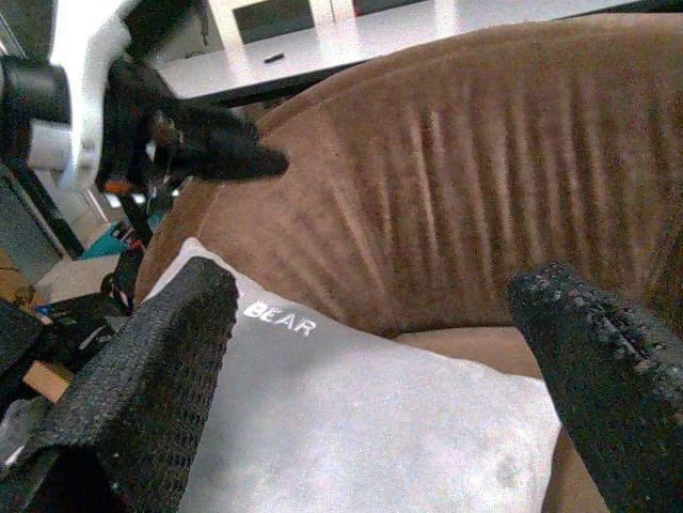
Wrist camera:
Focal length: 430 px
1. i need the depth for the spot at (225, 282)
9.7cm.
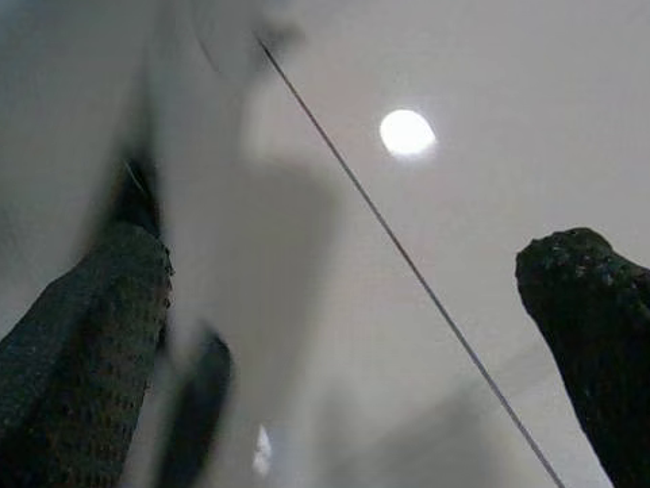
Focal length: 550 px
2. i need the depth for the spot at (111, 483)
7.2cm.
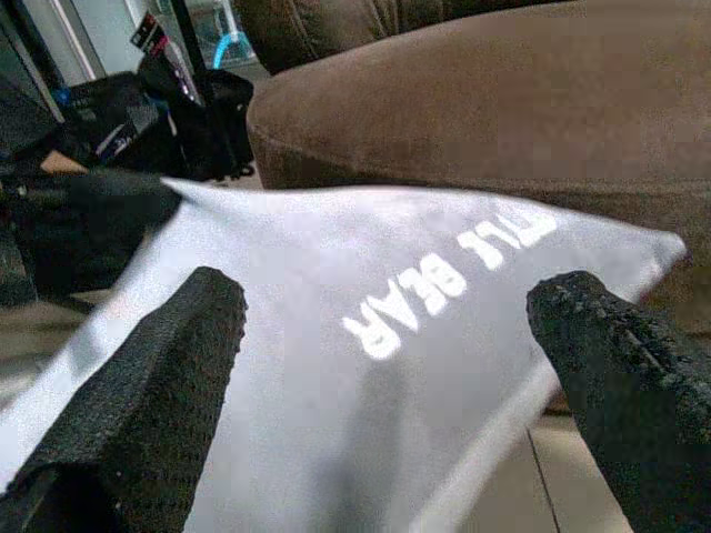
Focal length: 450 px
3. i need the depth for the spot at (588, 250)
24.1cm.
